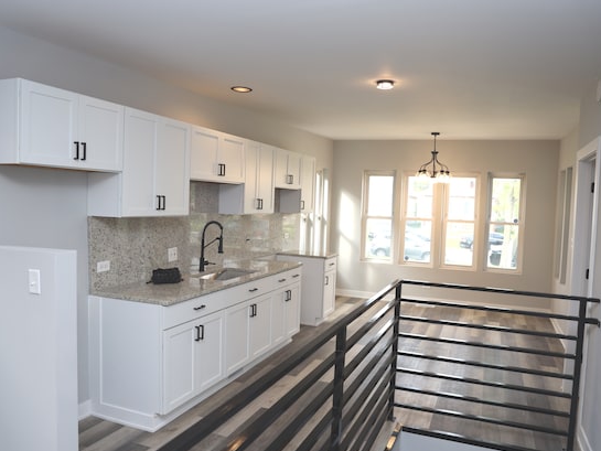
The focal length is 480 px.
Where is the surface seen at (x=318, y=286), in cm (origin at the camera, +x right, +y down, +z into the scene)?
(22, 76, 599)

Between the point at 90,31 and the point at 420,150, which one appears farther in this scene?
the point at 420,150

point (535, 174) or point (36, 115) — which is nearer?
point (36, 115)

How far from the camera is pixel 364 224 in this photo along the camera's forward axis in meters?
8.06

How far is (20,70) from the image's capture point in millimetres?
2978

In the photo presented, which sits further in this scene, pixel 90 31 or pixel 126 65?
pixel 126 65

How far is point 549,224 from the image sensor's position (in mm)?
6903

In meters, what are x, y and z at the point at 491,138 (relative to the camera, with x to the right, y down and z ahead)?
(2.85, -1.30, 7.03)

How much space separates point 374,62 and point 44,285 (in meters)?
2.45

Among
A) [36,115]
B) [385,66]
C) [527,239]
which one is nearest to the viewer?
[36,115]

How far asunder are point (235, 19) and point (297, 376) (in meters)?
3.09

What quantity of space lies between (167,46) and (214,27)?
55 centimetres

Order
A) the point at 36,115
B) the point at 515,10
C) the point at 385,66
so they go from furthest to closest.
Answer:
the point at 385,66 > the point at 36,115 > the point at 515,10

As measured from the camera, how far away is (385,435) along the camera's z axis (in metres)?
3.23

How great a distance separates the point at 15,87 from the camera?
2642mm

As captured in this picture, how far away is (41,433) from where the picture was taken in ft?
8.38

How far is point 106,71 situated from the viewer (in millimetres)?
3558

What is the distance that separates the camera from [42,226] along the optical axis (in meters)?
3.12

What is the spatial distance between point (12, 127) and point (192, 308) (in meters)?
1.63

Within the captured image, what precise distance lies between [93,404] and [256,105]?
10.4 feet

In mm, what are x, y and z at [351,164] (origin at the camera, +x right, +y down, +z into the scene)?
(857, -1022, 7995)

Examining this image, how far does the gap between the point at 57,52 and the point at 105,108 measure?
504 mm

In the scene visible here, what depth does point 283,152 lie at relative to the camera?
566 centimetres
